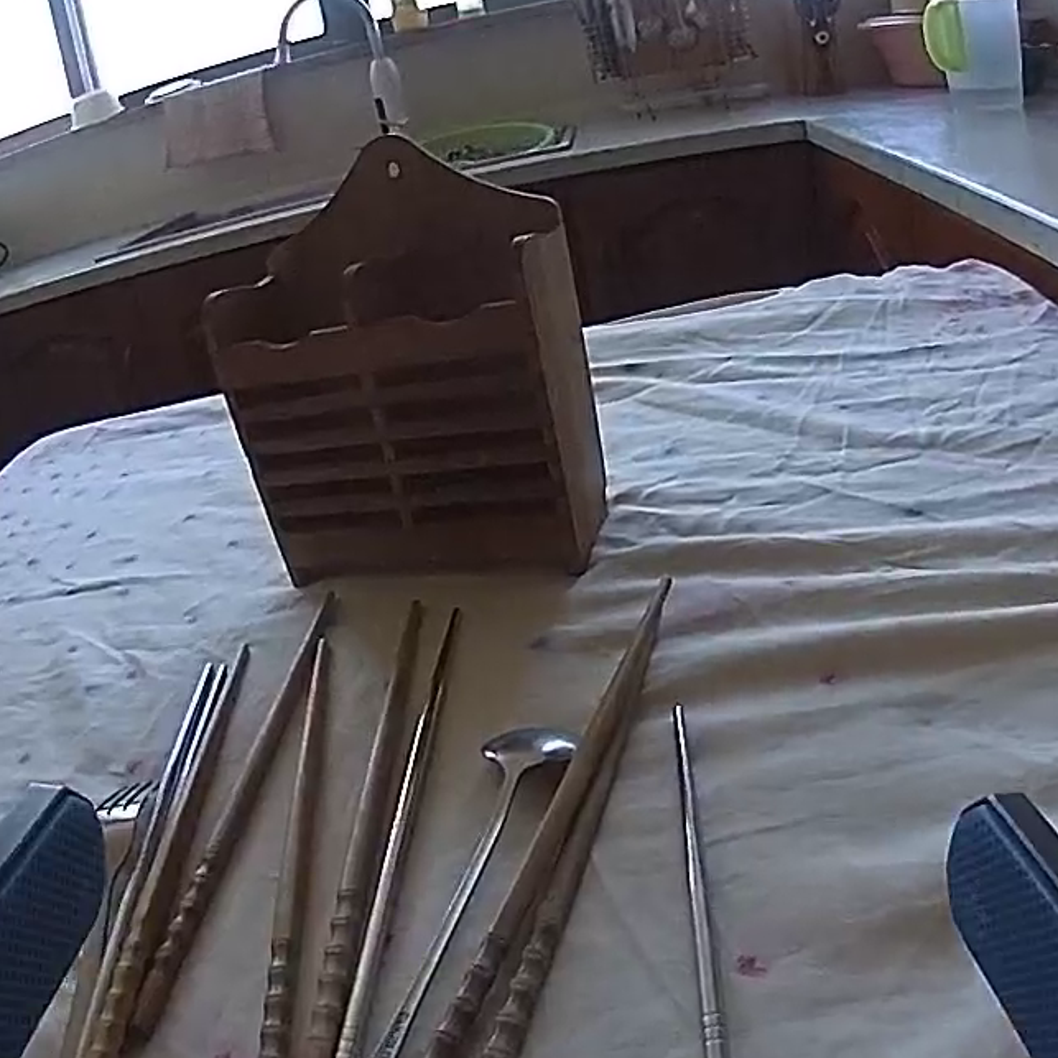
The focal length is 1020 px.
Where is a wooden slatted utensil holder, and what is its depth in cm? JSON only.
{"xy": [403, 377], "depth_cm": 40.0}
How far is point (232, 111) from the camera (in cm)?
188.9
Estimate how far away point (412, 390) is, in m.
0.402
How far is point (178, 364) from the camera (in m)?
1.566
